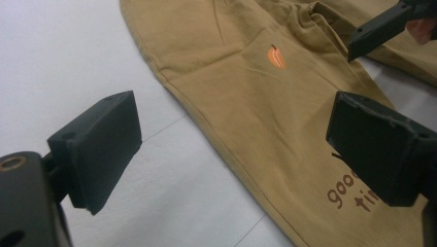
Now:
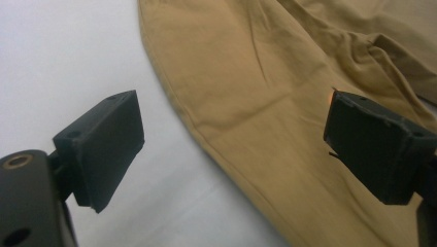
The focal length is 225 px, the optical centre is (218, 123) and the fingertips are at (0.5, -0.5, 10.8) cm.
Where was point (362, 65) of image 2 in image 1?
[306, 28]
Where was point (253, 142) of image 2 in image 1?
[208, 83]
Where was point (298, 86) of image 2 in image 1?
[247, 45]
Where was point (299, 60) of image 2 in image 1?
[248, 24]
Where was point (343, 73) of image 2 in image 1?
[293, 37]
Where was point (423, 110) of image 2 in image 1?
[353, 60]
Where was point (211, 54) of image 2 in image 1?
[177, 19]
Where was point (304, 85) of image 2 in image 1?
[251, 44]
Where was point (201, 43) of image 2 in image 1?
[169, 11]
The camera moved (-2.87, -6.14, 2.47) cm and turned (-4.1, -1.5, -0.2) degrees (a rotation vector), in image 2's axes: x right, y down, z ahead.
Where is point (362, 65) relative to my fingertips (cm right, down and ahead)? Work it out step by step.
Match in image 1: (306, 28)
Lens distortion: small
Without the rotation = (306, 28) rotated by (4.1, 1.5, 0.2) degrees = (316, 8)
Disparity in y = 8 - 65 = -57 px
Pixels from centre = 8 - 123 = -115 px
Depth = (focal length * move down - pixels from centre * move ahead) / disparity = (225 * (-6.14) - (-115) * 2.47) / (-57) = (-1381.5 - (-284.05)) / (-57) = -1097.45 / (-57) = 19.3 cm
Right of the camera: about 12.5 cm
Down from the camera: about -5.1 cm
Offset = (right, down, depth) - fingertips = (12.5, -5.1, 19.3) - (0.5, -0.5, 10.8) = (12.0, -4.6, 8.5) cm
Would the fingertips close on that exact spot? no
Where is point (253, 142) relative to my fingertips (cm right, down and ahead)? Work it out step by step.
Match in image 1: (208, 83)
Lens distortion: small
Without the rotation = (208, 83) rotated by (4.1, 1.5, 0.2) degrees = (214, 66)
Disparity in y = 66 - 142 = -76 px
Pixels from centre = 66 - 123 = -57 px
Depth = (focal length * move down - pixels from centre * move ahead) / disparity = (225 * (-6.14) - (-57) * 2.47) / (-76) = (-1381.5 - (-140.79)) / (-76) = -1240.71 / (-76) = 16.3 cm
Right of the camera = (x - centre x) * depth / focal length = (253 - 218) * 16.3 / 225 = 2.5 cm
Down from the camera = (y - centre y) * depth / focal length = (142 - 123) * 16.3 / 225 = 1.4 cm
Offset = (right, down, depth) - fingertips = (2.5, 1.4, 16.3) - (0.5, -0.5, 10.8) = (2.0, 1.9, 5.5) cm
Would the fingertips close on that exact spot? no
